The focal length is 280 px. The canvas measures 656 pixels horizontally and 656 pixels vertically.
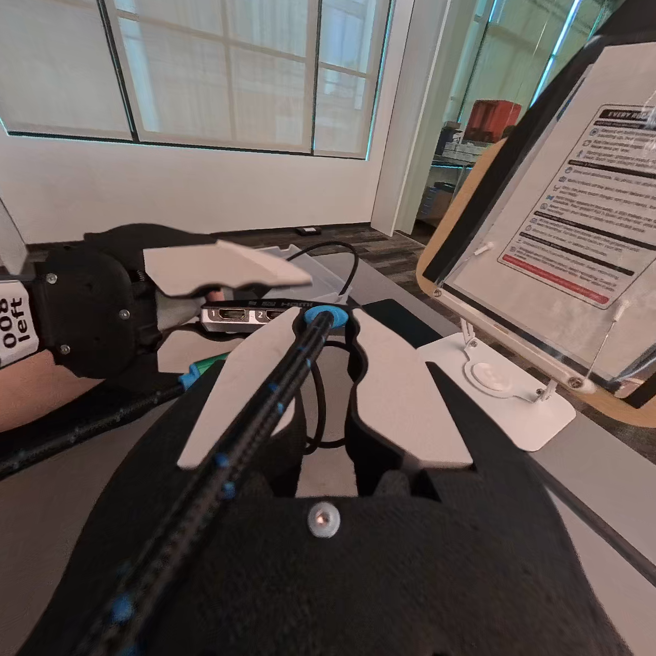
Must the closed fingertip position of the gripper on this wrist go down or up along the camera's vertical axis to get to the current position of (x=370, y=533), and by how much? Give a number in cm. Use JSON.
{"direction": "down", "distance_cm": 4.3}

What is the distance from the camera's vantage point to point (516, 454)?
0.065m

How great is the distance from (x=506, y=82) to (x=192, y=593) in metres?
5.422

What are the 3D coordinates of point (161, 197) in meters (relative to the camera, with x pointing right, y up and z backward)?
(-1.417, 1.114, -2.346)

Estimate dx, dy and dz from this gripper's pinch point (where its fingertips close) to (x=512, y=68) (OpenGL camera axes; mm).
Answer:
(2393, 3354, -3420)

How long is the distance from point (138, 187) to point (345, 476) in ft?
9.145

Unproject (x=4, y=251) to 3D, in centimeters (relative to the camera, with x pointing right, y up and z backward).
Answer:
(-209.0, 49.6, -178.0)

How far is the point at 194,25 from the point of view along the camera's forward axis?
6.428 feet

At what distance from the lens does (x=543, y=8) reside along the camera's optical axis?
130.21 inches

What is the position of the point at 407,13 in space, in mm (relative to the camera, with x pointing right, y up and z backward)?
(732, 2900, -2535)

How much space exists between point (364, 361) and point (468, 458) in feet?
0.132

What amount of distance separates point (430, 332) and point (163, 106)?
2.713m

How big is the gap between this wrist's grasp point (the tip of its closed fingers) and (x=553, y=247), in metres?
0.330

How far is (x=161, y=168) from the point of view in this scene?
7.343 feet

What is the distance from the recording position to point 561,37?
12.073ft

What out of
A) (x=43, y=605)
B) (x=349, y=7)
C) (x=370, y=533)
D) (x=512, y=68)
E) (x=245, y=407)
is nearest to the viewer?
(x=370, y=533)

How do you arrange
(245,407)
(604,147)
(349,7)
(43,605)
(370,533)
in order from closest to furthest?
1. (370,533)
2. (245,407)
3. (43,605)
4. (604,147)
5. (349,7)

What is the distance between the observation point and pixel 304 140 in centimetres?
275.2

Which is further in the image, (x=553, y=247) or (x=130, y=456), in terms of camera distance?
(x=553, y=247)

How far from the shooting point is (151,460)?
64 millimetres

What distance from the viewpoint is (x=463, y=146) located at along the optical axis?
2.970 meters

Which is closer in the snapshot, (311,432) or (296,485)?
(296,485)

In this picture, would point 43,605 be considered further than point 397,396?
Yes

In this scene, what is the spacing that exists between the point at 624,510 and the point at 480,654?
475 millimetres

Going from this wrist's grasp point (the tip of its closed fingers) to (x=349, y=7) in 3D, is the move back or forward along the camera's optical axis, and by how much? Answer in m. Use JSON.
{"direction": "forward", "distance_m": 2.210}

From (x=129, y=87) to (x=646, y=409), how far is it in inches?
118.13

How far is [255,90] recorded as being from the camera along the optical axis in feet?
7.677
